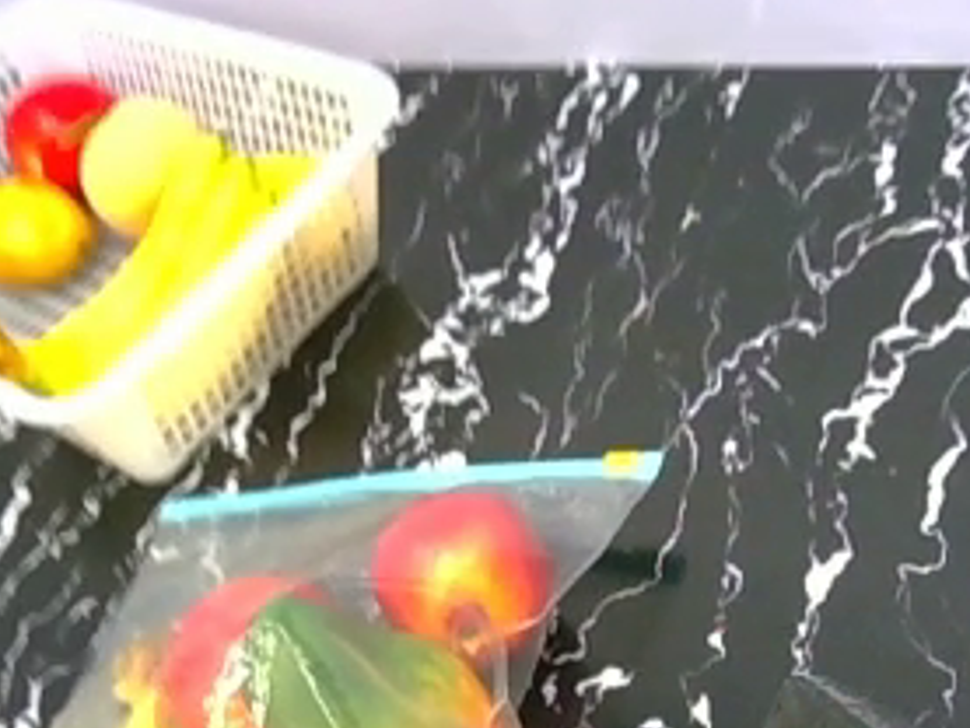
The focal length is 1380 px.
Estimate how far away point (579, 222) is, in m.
0.756
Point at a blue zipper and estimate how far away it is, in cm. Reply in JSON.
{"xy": [625, 467], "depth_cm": 59.9}
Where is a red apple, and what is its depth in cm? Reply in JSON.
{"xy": [460, 565], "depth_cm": 54.6}
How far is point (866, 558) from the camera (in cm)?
57.5
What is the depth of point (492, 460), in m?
0.671
